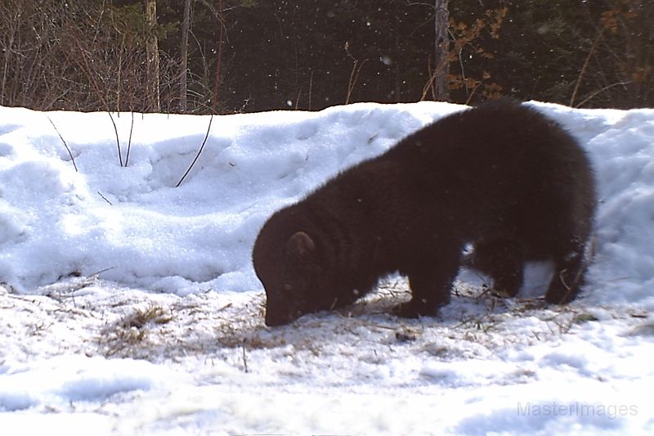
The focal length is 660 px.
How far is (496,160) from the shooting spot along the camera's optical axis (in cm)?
423

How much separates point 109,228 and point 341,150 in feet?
6.95

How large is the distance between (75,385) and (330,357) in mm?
1142

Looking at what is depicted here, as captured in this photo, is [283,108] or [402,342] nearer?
[402,342]

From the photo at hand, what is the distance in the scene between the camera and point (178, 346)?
3.32 meters

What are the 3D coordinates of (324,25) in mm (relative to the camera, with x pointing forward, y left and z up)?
(29156, 127, 8533)

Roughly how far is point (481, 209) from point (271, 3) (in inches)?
1168

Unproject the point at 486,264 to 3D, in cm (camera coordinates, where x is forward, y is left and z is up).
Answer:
(476, -116, -34)

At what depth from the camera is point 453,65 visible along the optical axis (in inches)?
838

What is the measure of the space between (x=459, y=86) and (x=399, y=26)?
1198cm

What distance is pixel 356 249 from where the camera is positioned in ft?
13.6

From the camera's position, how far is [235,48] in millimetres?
32938

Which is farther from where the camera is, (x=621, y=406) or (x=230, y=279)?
(x=230, y=279)

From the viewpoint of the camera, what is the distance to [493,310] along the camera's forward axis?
3.97 m

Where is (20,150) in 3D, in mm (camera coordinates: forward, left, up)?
(5855, 2738, 598)

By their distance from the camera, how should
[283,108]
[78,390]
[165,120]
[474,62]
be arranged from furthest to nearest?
[283,108] → [474,62] → [165,120] → [78,390]

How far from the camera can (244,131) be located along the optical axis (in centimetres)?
655

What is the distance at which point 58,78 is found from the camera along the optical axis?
12.3 metres

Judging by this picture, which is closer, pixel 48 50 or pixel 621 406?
pixel 621 406

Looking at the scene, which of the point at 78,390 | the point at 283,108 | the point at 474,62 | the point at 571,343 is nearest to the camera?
the point at 78,390

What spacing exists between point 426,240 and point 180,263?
1.90m

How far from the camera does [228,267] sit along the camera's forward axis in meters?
4.93

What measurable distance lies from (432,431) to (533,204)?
2544 millimetres
